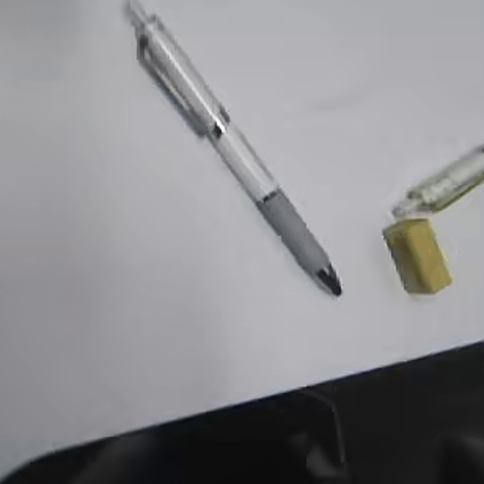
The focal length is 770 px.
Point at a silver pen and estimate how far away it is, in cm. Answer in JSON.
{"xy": [161, 55], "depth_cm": 29.9}
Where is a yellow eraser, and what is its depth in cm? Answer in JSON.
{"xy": [412, 241], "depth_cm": 32.9}
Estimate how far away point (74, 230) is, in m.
0.289
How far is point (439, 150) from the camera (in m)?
0.356
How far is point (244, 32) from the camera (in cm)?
31.9
